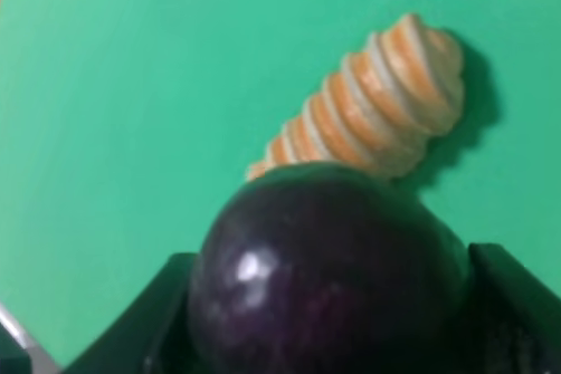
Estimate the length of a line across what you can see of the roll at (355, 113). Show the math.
Actual size ~ 5.9 cm
Opposite edges: (324, 83), (413, 168)
Size in pixels = sqrt((413 - 324)**2 + (168 - 83)**2) = 123 px
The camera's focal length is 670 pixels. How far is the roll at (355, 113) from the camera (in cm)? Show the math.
Depth = focal length * actual size / size in pixels = 670 * 5.9 / 123 = 32.1 cm
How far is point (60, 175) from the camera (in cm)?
57.2
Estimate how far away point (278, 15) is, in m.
0.42
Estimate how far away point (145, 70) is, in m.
0.51
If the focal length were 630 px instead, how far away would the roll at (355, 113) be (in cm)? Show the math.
Depth = focal length * actual size / size in pixels = 630 * 5.9 / 123 = 30.2 cm
